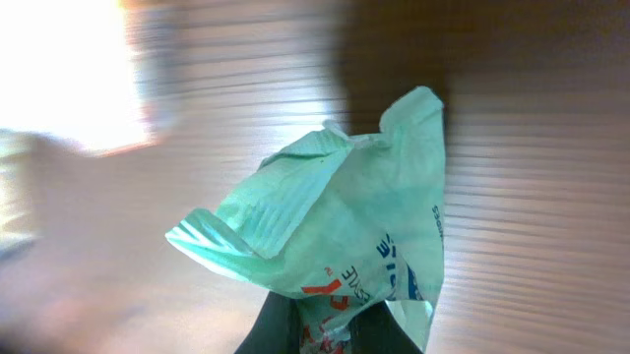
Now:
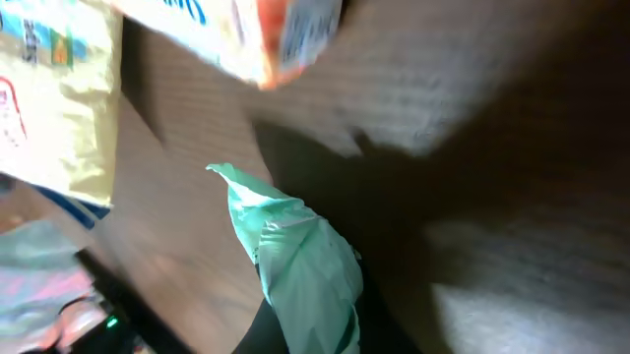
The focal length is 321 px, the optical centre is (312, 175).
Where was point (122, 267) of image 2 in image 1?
[23, 322]
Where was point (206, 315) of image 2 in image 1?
[130, 326]
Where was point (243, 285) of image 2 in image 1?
[157, 281]
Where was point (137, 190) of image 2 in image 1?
[42, 231]
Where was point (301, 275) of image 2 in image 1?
moved
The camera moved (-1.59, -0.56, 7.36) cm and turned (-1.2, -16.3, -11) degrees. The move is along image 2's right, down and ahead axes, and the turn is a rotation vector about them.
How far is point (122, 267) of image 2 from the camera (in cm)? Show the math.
Match in image 1: (23, 322)
Lens distortion: small
Without the rotation = (23, 322) rotated by (1.2, 16.3, 11) degrees = (142, 249)
Disparity in x = 142 - 122 = 20 px
Pixels from centre = 142 - 312 = -170 px
Depth = (focal length * move right - pixels from centre * move ahead) / disparity = (321 * (-1.59) - (-170) * 7.36) / 20 = (-510.39 - (-1251.2)) / 20 = 740.81 / 20 = 37.0 cm
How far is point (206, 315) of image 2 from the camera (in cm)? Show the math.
Match in image 1: (130, 326)
Lens distortion: small
Without the rotation = (130, 326) rotated by (1.2, 16.3, 11) degrees = (216, 276)
Disparity in y = 276 - 315 = -39 px
Pixels from centre = 276 - 175 = 101 px
Depth = (focal length * move down - pixels from centre * move ahead) / disparity = (321 * (-0.56) - 101 * 7.36) / (-39) = (-179.76 - 743.36) / (-39) = -923.12 / (-39) = 23.7 cm
